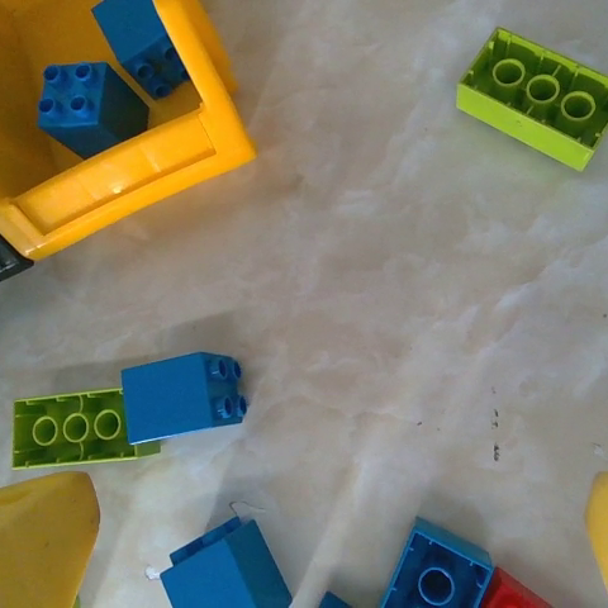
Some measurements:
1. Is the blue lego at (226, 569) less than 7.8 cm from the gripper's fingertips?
no
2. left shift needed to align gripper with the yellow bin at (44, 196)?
yes
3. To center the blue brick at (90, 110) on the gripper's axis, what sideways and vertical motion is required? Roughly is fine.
11 cm to the left, 6 cm up
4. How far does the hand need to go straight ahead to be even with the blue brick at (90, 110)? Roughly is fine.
17 cm
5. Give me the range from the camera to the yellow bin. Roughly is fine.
22 cm
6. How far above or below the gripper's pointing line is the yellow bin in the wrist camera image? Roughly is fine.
2 cm up
